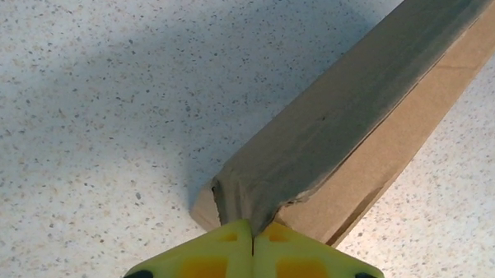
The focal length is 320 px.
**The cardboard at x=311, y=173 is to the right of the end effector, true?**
yes

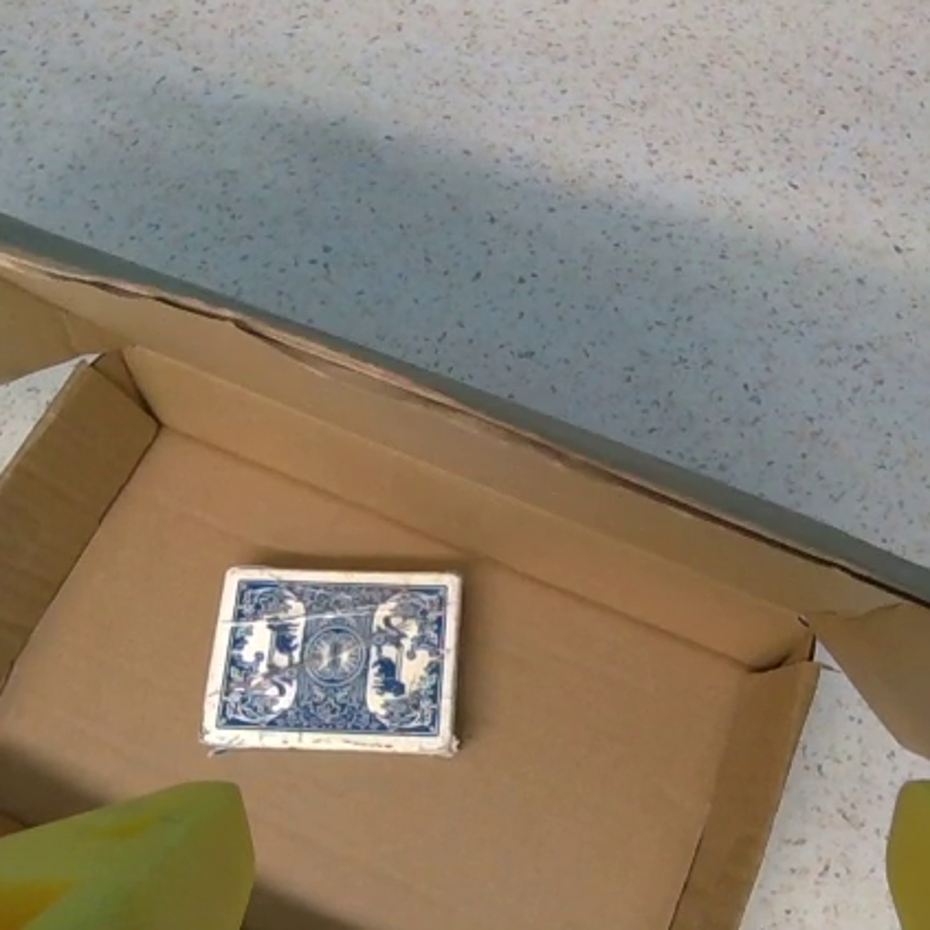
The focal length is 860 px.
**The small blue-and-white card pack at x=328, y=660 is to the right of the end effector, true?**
no

